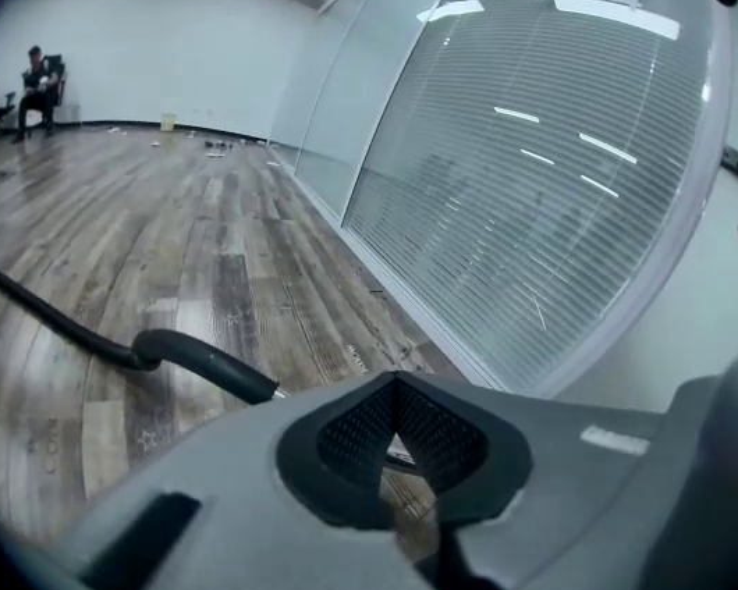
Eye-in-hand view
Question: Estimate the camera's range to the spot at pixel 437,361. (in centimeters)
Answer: Roughly 61.9 cm.

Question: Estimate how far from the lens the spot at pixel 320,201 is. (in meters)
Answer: I'd say 1.324 m.

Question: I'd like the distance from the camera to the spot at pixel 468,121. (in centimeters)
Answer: Roughly 50.8 cm from the viewpoint.

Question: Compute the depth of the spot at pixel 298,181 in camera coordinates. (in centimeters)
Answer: It's roughly 165.4 cm from the lens.

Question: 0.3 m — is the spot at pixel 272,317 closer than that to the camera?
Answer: No.

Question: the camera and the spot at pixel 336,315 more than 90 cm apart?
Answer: No.

